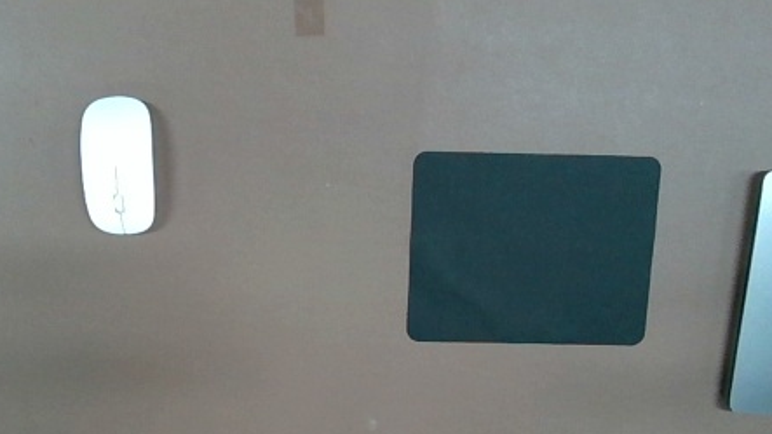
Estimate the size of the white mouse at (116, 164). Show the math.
Actual size ≈ 11.3 cm
Endpoints: (113, 96), (121, 234)
Size in the image = √((121 − 113)² + (234 − 96)²) = 138 px
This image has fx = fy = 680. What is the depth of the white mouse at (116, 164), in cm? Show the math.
Depth = focal length × actual size ÷ size in the image = 680 × 11.3 ÷ 138 = 55.7 cm
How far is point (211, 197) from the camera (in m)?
0.568
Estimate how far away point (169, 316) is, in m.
0.585
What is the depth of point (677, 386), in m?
0.591
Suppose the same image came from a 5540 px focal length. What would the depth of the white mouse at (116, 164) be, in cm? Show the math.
Depth = focal length × actual size ÷ size in the image = 5540 × 11.3 ÷ 138 = 453.6 cm
